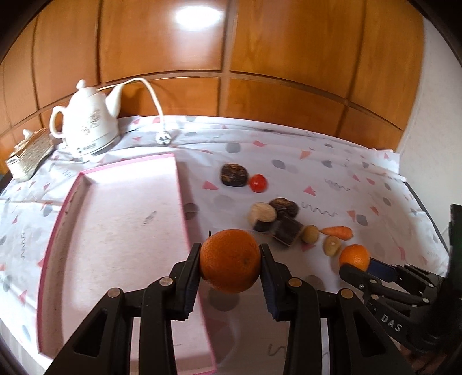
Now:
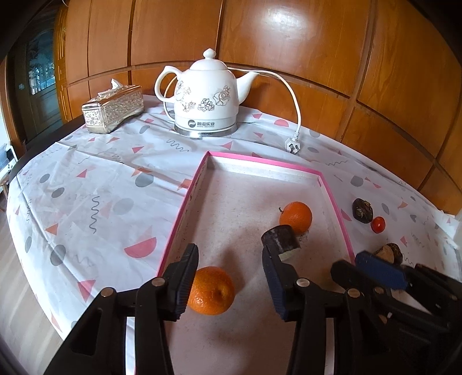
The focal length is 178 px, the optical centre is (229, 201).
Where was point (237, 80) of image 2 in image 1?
[106, 98]
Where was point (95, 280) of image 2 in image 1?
[27, 290]
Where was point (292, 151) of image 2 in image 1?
[164, 143]
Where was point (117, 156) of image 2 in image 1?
[34, 197]
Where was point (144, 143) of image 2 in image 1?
[51, 180]
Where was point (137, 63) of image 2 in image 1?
[44, 105]
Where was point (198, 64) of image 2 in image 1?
[74, 97]
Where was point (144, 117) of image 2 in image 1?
[54, 155]
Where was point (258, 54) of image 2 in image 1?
[129, 66]
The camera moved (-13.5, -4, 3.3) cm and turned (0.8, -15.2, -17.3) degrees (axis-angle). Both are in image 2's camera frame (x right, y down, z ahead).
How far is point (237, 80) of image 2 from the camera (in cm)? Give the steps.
In image 1: (106, 98)
Lens distortion: too large to triangulate
Estimated depth ≈ 31.5 cm
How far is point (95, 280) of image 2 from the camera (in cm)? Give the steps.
In image 1: (27, 290)
Lens distortion: too large to triangulate
Estimated depth ≈ 12.8 cm
